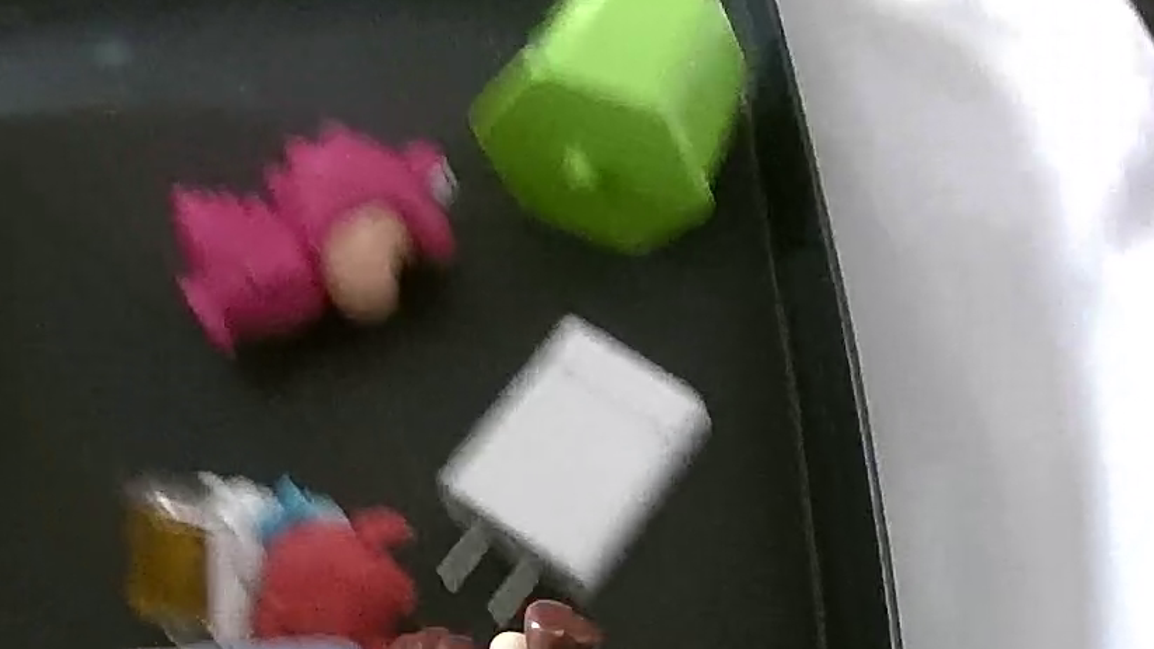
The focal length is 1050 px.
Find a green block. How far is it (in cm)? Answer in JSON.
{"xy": [605, 128], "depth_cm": 21.0}
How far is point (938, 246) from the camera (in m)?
0.235
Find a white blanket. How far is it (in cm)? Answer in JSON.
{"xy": [1143, 590], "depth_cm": 19.2}
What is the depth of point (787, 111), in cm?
22.5
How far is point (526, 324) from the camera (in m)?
0.230
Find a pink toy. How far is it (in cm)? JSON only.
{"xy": [341, 216], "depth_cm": 20.9}
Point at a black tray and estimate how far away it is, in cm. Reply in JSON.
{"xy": [28, 362], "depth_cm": 22.6}
